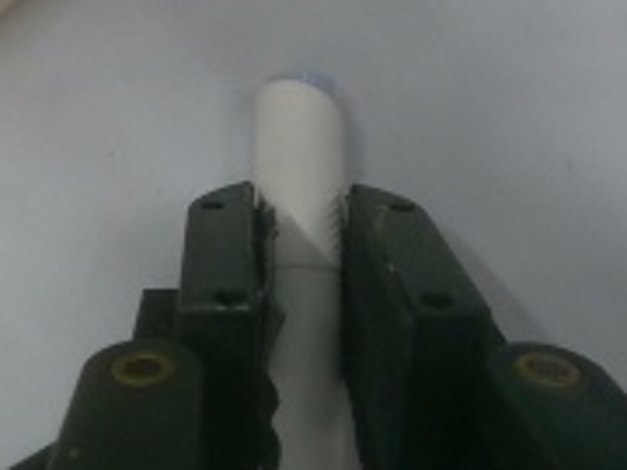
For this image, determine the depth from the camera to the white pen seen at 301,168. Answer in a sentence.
The white pen seen at 301,168 appears at a camera distance of 0.094 meters.
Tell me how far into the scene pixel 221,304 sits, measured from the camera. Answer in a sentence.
From where the picture was taken, pixel 221,304 is about 0.073 meters away.
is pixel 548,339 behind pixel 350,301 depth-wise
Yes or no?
Yes
